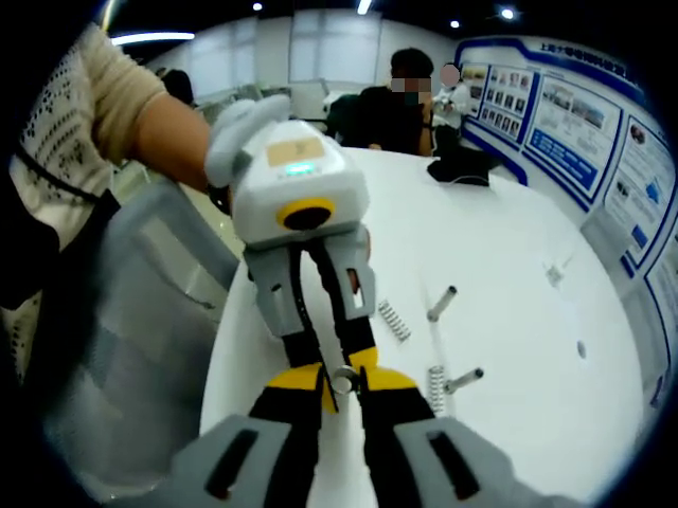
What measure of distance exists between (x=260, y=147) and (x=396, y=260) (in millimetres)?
259

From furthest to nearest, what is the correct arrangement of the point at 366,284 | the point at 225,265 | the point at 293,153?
the point at 225,265 → the point at 366,284 → the point at 293,153

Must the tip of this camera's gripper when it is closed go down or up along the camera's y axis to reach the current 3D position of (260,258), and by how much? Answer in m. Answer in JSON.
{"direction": "up", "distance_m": 0.064}

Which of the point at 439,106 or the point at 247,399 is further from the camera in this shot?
the point at 439,106

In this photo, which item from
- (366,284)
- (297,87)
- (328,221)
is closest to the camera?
(328,221)

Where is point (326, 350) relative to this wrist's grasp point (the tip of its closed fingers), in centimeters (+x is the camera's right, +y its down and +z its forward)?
(-2.1, 3.1, 9.3)

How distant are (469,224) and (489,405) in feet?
1.14

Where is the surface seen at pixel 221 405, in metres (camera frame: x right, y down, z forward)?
(-0.119, 0.142, 0.162)

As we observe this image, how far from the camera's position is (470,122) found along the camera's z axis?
107.72 inches

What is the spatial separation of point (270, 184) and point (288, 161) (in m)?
0.01

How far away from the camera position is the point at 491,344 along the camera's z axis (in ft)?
0.74

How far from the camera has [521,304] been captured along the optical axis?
10.71 inches

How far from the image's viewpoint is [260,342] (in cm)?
21.7

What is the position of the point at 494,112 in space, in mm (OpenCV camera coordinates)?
(2171, -2142, 2096)

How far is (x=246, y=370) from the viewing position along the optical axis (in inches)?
7.59

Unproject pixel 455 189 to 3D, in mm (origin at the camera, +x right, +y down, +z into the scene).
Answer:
(292, -187, 508)

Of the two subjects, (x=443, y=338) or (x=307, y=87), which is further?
(x=307, y=87)

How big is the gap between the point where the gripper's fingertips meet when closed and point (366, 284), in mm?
52

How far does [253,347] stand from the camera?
0.693 ft

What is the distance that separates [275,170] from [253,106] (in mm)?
45

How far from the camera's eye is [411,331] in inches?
9.41

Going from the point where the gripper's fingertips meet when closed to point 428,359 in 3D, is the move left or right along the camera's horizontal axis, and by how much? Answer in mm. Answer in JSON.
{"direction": "right", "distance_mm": 90}

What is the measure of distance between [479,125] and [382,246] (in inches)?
145.72

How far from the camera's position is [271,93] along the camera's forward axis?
10.502ft

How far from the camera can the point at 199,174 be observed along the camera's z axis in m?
0.19

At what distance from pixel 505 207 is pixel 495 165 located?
0.14 m

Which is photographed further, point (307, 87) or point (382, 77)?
point (307, 87)
